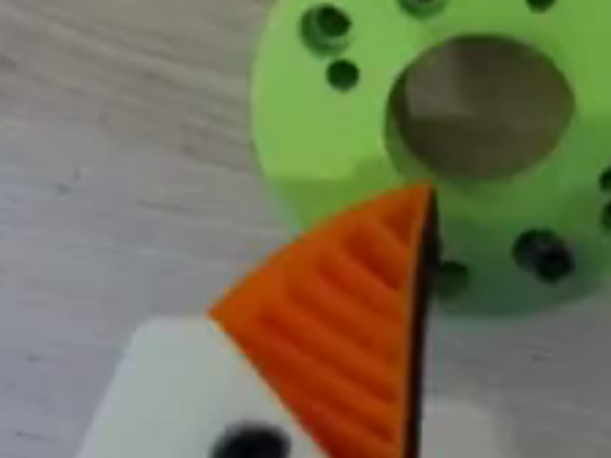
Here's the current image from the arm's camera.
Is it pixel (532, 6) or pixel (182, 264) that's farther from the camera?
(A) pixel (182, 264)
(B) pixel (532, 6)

(A)

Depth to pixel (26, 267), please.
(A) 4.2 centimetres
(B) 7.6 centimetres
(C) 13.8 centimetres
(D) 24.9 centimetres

(D)

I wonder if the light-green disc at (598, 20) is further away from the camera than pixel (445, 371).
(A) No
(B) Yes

(A)

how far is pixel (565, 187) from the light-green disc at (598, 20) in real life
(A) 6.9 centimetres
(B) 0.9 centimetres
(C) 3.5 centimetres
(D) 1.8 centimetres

(C)

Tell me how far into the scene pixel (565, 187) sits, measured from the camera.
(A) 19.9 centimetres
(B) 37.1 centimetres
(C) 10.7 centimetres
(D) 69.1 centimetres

(A)

